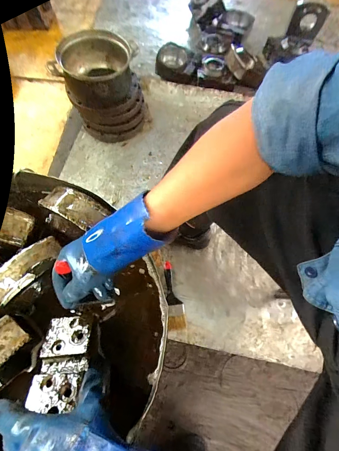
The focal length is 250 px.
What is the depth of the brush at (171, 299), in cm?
76.7
